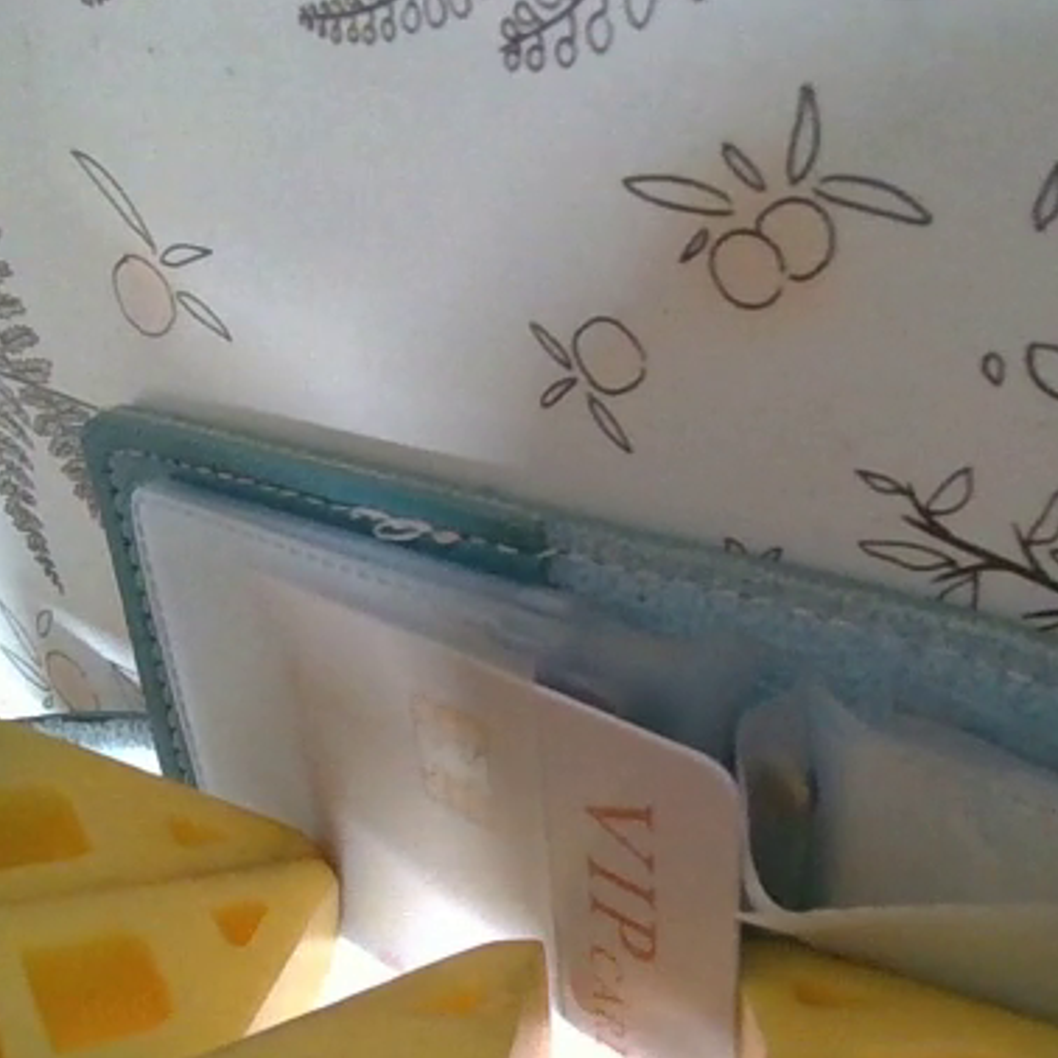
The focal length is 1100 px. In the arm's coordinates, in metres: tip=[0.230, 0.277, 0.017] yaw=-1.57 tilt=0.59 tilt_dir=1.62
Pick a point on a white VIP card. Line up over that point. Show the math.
White VIP card: at (617, 824)
Where the gripper would land: (637, 986)
Offset right in the image ≈ 0.000 m
Offset up in the image ≈ 0.020 m
Image right, in the arm's axes = (cos(yaw), sin(yaw)) = (cos(-1.57), sin(-1.57)) = (0.001, -1.000)
Image up, in the arm's axes = (-sin(yaw), cos(yaw)) = (1.000, 0.001)
Move = offset right × image right + offset up × image up = 0.000 × (0.001, -1.000) + 0.020 × (1.000, 0.001) = (0.020, 0.000) m
New position = tip + move = (0.230, 0.277) + (0.020, 0.000) = (0.250, 0.277) m
Distance to move = √(0.020² + 0.000²) = 0.02000 m
Lined up to begin with (within 0.02 m)? 0.02000 ≥ 0.02, so no
